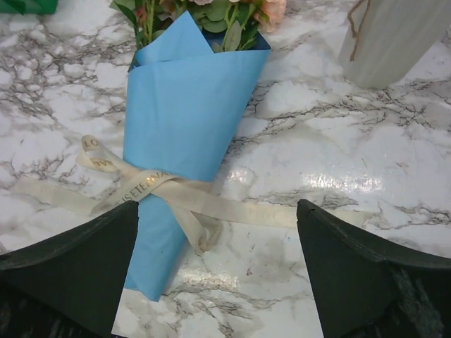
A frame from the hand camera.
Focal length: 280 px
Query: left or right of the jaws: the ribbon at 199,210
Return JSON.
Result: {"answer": "left"}
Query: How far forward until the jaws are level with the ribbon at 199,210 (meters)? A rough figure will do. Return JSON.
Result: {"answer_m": 0.09}
